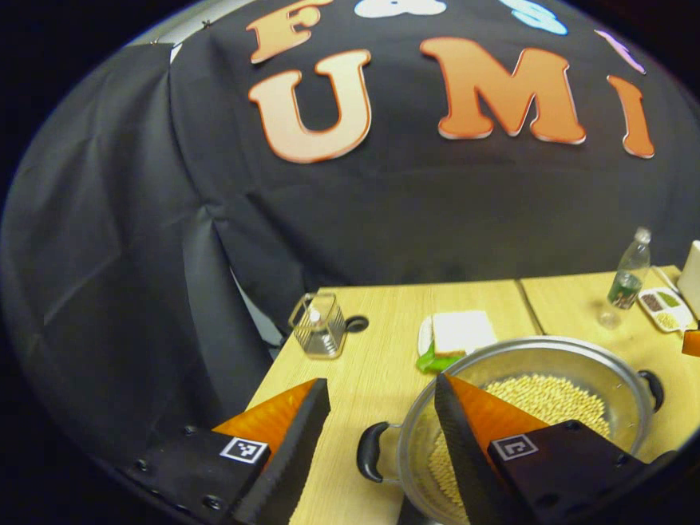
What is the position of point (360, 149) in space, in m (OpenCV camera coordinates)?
(0.017, -0.270, 0.485)

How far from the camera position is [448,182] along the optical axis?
1.555 ft

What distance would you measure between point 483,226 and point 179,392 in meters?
1.013

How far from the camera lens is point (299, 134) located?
49.6 cm

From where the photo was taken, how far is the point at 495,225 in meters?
0.503

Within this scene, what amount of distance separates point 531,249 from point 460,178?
0.276m

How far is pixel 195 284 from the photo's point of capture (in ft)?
2.137

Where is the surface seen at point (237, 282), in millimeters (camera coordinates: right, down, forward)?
(-369, 72, 767)

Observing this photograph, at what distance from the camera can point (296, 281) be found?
750 millimetres

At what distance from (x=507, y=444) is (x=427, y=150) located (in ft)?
1.704

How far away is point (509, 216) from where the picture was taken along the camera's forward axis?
1.565 ft

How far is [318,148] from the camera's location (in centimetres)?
50.9

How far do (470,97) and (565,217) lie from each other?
0.368 meters

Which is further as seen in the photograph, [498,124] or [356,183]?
[356,183]

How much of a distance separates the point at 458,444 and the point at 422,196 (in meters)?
0.519

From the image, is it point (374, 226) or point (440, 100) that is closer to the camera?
point (440, 100)

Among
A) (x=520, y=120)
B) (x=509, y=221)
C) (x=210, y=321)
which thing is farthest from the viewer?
(x=210, y=321)

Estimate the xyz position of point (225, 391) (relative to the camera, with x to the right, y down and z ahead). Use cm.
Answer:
(-44.8, 49.7, 69.6)

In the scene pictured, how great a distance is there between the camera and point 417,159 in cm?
46.3

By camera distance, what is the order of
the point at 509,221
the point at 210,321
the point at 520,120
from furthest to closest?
the point at 210,321
the point at 509,221
the point at 520,120

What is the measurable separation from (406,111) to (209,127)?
523mm

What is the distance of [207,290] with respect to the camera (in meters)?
0.680

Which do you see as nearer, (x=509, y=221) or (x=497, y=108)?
(x=497, y=108)
